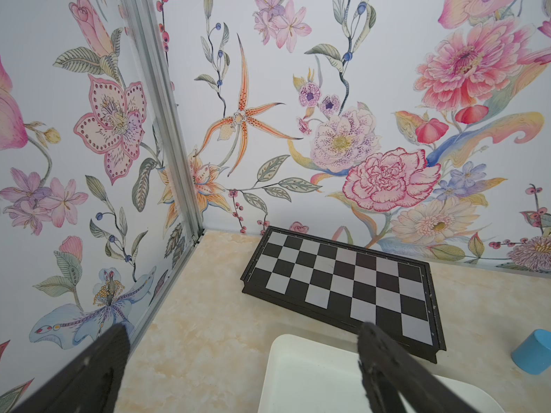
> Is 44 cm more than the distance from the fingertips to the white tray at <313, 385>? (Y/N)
Y
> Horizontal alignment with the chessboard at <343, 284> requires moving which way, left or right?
Right
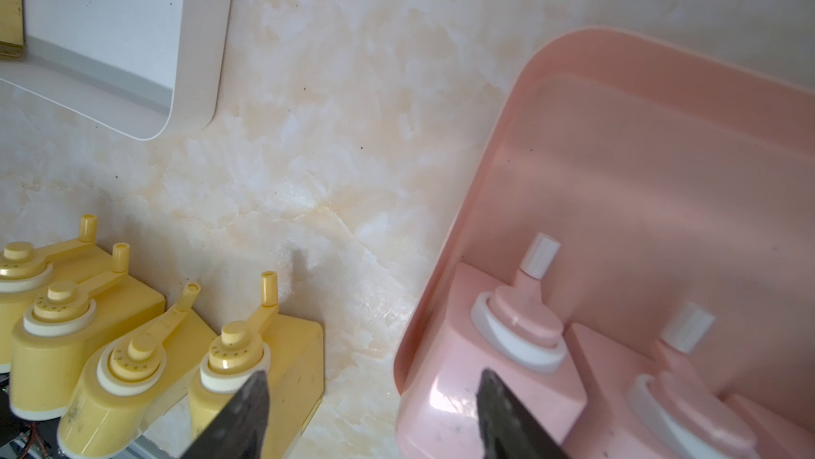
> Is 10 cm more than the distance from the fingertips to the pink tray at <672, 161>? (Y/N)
N
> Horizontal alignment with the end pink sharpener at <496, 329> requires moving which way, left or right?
Right
